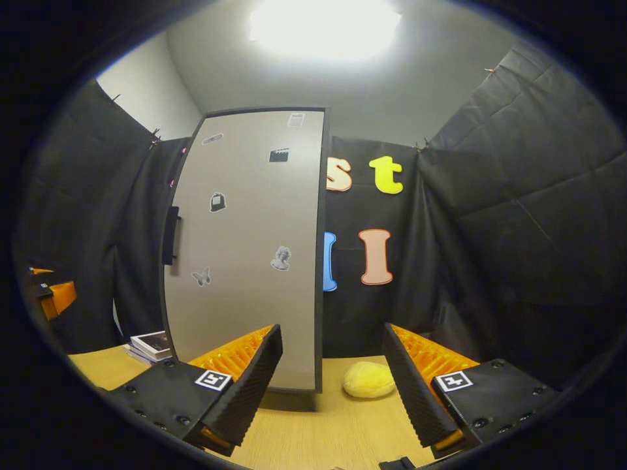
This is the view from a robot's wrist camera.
Query: Now find how far the point at [389, 209] is from the point at [377, 161]. Measure in millimetres.
Result: approx 366mm
Query: which of the point at [182, 315] and the point at [420, 383] does the camera see from farther away
Result: The point at [182, 315] is further.
Query: Depth comparison between the point at [228, 95] and the point at [485, 295]: which is farther?
Result: The point at [228, 95] is the farther one.
Query: What is the distance between the camera and the point at [356, 307]? Measure in millimetres.
Result: About 1001mm.
Query: From the camera, how far is the point at [389, 209]? Measure in millimetres.
Result: 1110mm or so.
Query: Please report the distance between the lens and the point at [377, 161]. Measure in millimetres.
Result: The depth is 1181mm.
